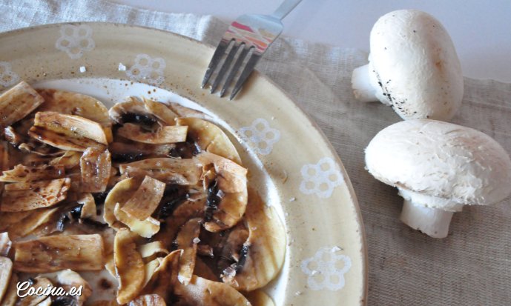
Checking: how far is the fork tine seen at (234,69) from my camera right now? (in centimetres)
40.2 centimeters
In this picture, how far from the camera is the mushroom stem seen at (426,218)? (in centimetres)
40.8 centimeters
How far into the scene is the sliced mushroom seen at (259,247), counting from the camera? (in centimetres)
37.3 centimeters
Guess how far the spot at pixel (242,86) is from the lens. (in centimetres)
40.0 centimeters
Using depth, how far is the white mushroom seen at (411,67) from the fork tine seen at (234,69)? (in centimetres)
9.1 centimeters
